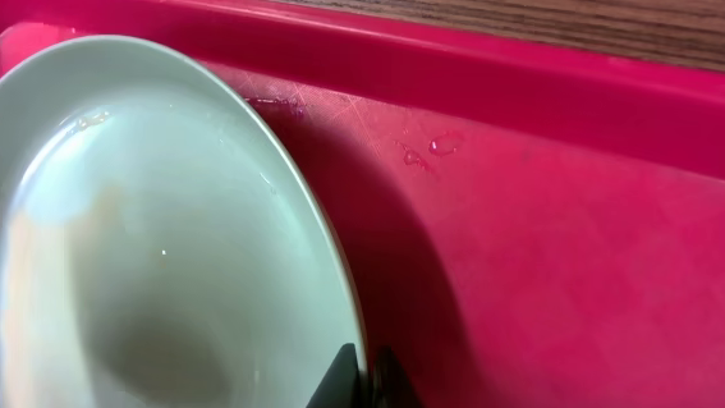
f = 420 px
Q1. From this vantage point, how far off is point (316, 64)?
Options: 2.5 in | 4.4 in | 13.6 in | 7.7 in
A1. 4.4 in

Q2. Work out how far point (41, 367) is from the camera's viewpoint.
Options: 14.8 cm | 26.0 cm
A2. 14.8 cm

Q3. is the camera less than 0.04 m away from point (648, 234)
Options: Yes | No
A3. No

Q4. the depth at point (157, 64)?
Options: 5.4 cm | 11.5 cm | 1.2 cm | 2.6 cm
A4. 11.5 cm

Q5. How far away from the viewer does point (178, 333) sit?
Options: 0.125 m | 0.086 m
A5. 0.125 m

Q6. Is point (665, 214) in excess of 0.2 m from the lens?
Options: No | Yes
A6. No

